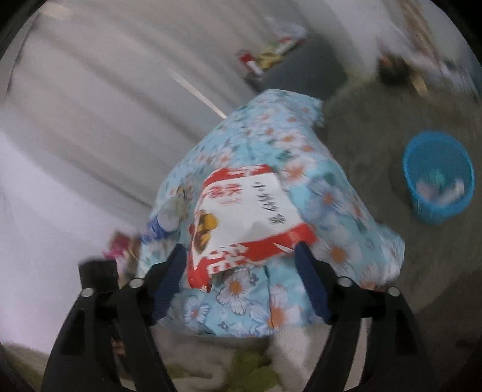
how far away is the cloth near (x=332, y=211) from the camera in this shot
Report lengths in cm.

about 20.1 cm

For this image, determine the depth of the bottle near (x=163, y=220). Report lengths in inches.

about 15.9 in

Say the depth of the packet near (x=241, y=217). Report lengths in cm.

about 23.8 cm

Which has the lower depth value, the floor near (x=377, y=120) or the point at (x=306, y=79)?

the floor near (x=377, y=120)

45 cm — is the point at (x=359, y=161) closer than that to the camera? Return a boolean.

false

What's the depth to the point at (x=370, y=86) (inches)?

about 31.0 in

